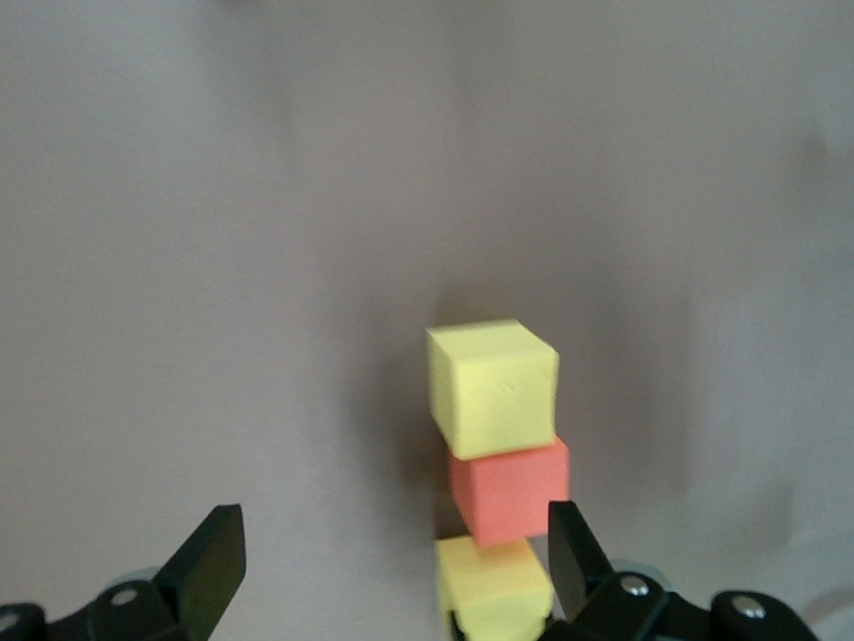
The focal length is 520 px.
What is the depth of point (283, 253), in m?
0.30
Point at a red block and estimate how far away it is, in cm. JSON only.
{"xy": [502, 493], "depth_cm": 29.7}
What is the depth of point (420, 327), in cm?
33.2
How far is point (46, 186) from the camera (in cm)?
26.4
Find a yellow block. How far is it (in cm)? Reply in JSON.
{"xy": [494, 373], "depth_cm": 28.1}
